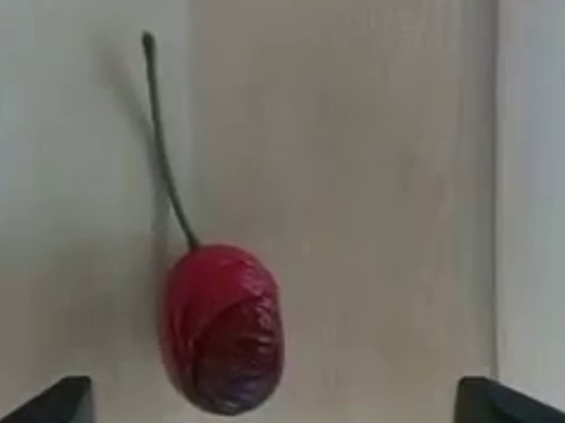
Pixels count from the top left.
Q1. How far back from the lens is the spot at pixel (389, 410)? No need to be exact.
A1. The camera is 13 centimeters from the spot at pixel (389, 410).

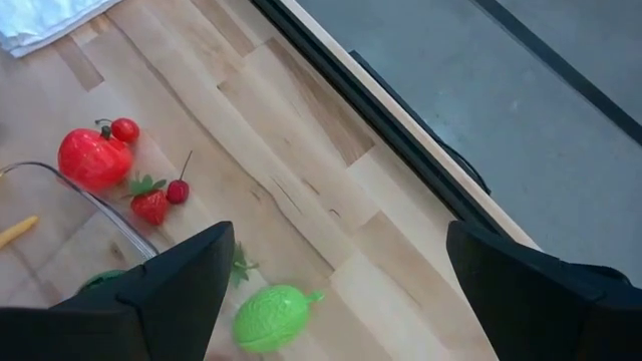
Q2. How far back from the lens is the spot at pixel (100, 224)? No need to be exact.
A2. The camera is 32 centimeters from the spot at pixel (100, 224).

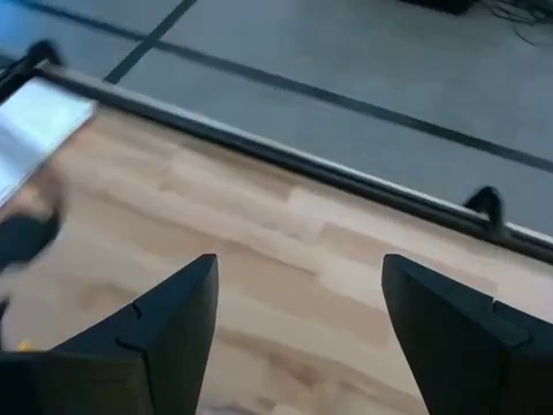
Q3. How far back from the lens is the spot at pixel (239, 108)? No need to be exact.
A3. The camera is 178 centimeters from the spot at pixel (239, 108).

